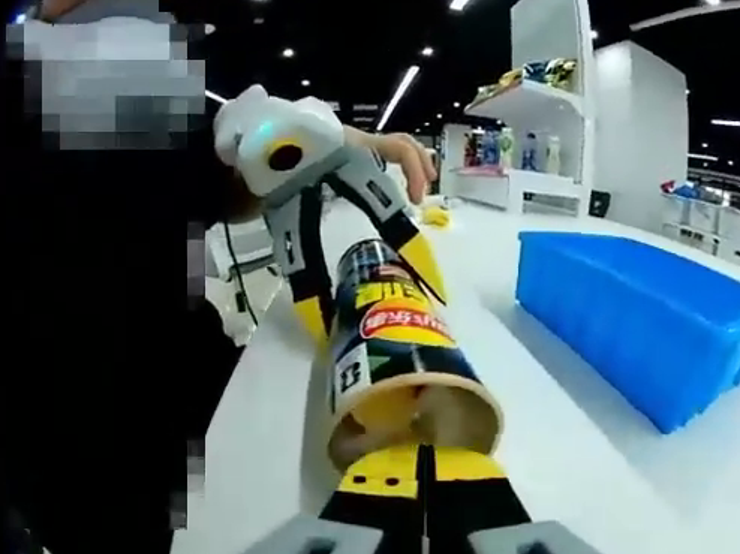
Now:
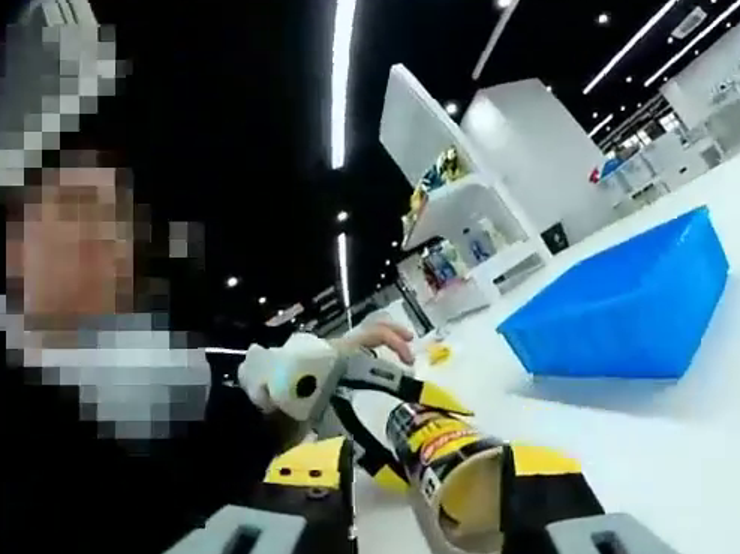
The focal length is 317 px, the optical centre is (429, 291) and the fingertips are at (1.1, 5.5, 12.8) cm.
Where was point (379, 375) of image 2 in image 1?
[375, 193]
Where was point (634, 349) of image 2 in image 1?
[641, 364]
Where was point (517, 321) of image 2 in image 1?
[545, 241]
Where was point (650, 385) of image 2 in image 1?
[632, 416]
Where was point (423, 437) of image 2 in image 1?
[378, 296]
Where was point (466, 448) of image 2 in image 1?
[425, 352]
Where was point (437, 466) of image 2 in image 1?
[377, 351]
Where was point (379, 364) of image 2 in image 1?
[382, 181]
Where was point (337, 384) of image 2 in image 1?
[322, 176]
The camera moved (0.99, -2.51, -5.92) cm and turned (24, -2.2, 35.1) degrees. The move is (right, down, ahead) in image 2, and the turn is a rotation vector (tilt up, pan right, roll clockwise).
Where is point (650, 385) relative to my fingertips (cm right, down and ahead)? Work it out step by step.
Match in image 1: (632, 416)
Lens distortion: large, but it mostly cancels out here
With the camera's turn undone = (632, 416) rotated by (-24, 2.2, -35.1) degrees = (778, 407)
Parallax in x = 778 - 650 = 128 px
Pixels from centre = 778 - 429 = 349 px
Depth = (focal length * move right - pixels from centre * move ahead) / parallax = (317 * 0.99 - 349 * (-5.92)) / 128 = (313.83 - (-2066.08)) / 128 = 2379.91 / 128 = 18.6 cm
Right of the camera ~ 16.5 cm
Down from the camera ~ 7.0 cm
From the fingertips = (right, down, depth) - fingertips = (16.5, 7.0, 18.6) - (1.1, 5.5, 12.8) = (15.4, 1.5, 5.8) cm
Between the fingers? no
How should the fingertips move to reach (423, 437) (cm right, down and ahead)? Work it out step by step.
Match in image 1: (378, 296)
Lens distortion: too large to triangulate
Depth ~ 20.3 cm
Right of the camera ~ -0.5 cm
Down from the camera ~ 10.2 cm
From the fingertips = (right, down, depth) - fingertips = (-0.5, 10.2, 20.3) - (1.1, 5.5, 12.8) = (-1.6, 4.7, 7.5) cm
Between the fingers? no
